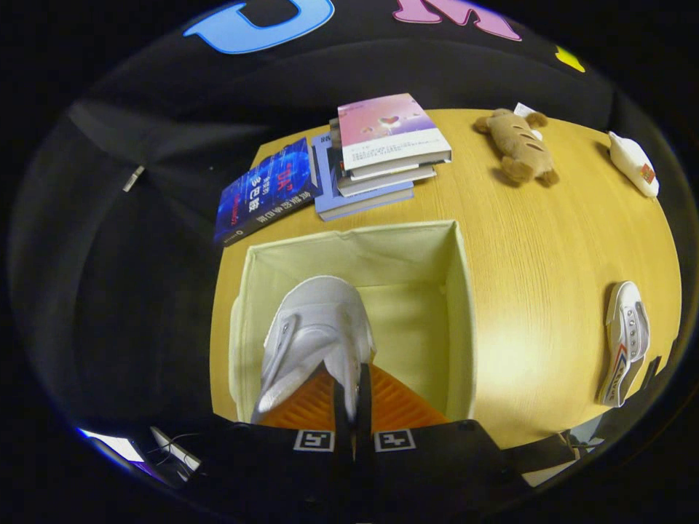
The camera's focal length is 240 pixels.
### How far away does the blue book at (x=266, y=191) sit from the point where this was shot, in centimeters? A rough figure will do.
40 cm

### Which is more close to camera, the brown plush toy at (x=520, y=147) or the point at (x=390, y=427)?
the point at (x=390, y=427)

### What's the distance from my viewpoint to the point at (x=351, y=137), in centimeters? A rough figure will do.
34 cm

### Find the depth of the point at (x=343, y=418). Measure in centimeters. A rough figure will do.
8 cm

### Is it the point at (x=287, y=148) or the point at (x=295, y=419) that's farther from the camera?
the point at (x=287, y=148)

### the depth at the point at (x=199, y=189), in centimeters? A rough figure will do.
67 cm

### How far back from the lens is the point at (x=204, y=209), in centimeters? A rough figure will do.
72 cm

